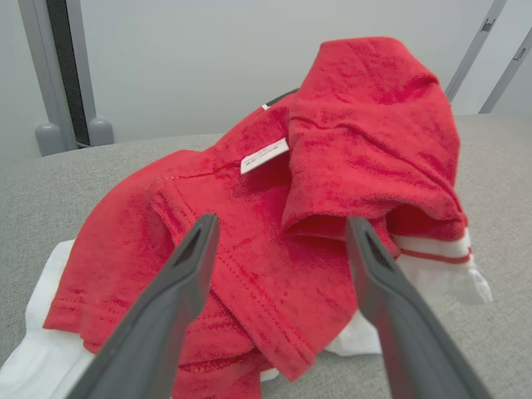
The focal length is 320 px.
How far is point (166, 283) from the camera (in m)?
0.080
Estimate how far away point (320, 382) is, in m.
0.198
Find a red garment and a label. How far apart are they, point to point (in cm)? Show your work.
Red garment: pixel (365, 124), depth ≈ 14.0 cm
Label: pixel (277, 147), depth ≈ 15.8 cm
Gap in the image plane ≈ 3.9 cm
Depth gap = 15.8 - 14.0 = 1.8 cm
Distance = sqrt(gap in the image plane^2 + depth gap^2) = sqrt(3.9^2 + 1.8^2) = 4.3 cm
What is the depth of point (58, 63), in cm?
49.1
